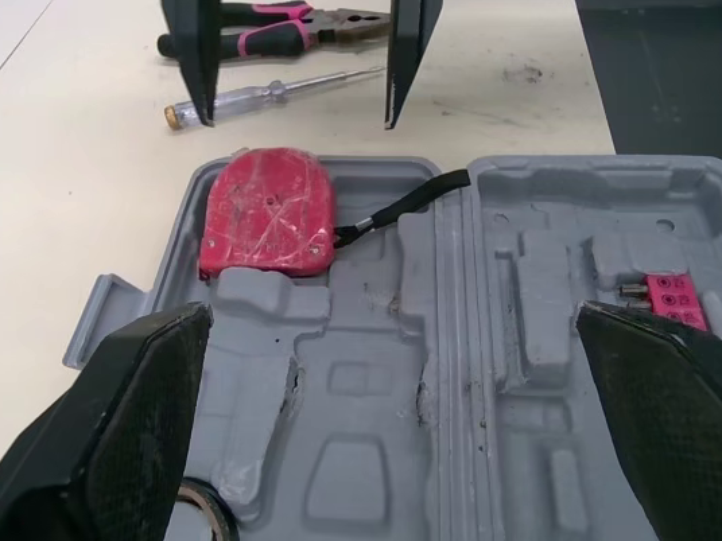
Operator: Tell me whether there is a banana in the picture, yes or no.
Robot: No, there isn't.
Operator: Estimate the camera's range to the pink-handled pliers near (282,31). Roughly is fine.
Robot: 33 cm
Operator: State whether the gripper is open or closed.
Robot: The gripper is open.
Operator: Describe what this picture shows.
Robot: A grey plastic tool case lies on a pale surface with a red tape measure and a small pink item in it, while pliers and a clear-handled screwdriver lie beyond it and black gripper parts show at the edges.
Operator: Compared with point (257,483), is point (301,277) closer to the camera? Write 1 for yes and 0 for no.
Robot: 0
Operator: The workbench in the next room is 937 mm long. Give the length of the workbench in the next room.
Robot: The workbench in the next room is 937 mm long.
